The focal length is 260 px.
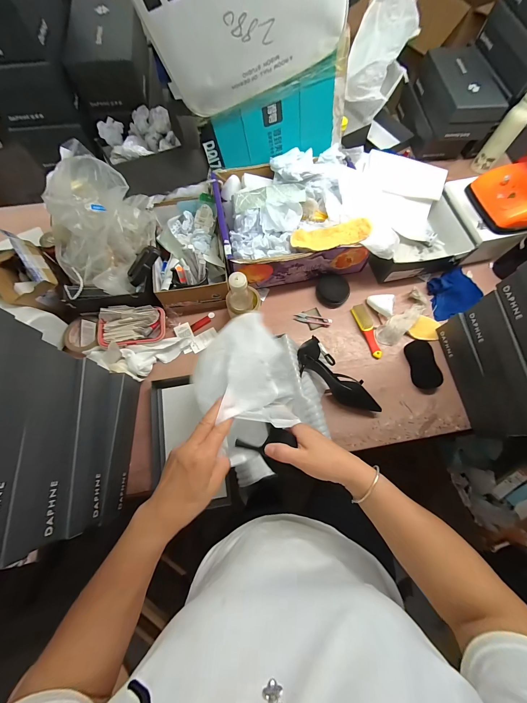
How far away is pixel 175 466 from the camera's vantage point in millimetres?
299

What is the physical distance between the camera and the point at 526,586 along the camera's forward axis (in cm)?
113.5

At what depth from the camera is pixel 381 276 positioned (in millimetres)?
769

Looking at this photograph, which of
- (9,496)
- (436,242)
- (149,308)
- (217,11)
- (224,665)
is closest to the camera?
(224,665)

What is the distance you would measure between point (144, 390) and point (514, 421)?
82.9 centimetres

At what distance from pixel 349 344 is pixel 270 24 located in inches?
26.08

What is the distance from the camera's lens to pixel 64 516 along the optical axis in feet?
1.350

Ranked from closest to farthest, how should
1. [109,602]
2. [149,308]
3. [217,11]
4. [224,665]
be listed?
[224,665]
[109,602]
[217,11]
[149,308]

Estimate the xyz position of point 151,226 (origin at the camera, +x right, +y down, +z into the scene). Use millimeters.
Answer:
(-300, -333, 705)

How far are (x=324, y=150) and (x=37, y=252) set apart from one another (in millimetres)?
797

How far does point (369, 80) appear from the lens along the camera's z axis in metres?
0.772

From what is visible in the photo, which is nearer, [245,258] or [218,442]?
[218,442]

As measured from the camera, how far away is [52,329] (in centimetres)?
65.5

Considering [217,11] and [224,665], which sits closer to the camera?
[224,665]

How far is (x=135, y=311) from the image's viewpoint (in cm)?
66.9

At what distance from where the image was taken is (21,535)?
1.129 ft

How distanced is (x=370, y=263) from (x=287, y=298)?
0.265m

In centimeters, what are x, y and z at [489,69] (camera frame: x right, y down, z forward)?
(68.4, -85.3, 79.9)

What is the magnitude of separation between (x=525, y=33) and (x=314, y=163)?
68.7 cm

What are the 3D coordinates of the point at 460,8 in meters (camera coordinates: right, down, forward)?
(1.081, -1.878, 1.447)

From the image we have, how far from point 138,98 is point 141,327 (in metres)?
0.618

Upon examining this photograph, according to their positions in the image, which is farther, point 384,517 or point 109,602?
point 384,517

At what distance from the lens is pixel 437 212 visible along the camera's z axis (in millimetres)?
807
